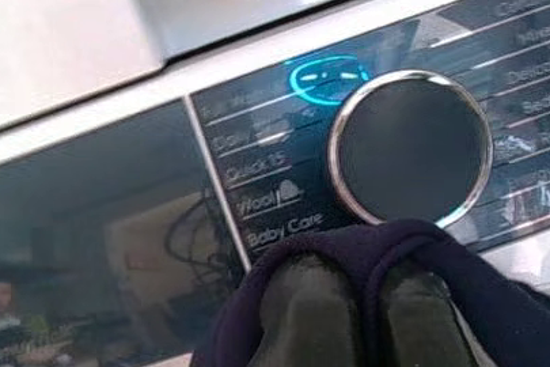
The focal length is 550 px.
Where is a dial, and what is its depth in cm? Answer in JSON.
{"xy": [412, 136], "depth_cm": 18.6}
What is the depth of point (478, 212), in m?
0.201
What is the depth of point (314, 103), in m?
0.189
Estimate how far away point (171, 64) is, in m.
0.186
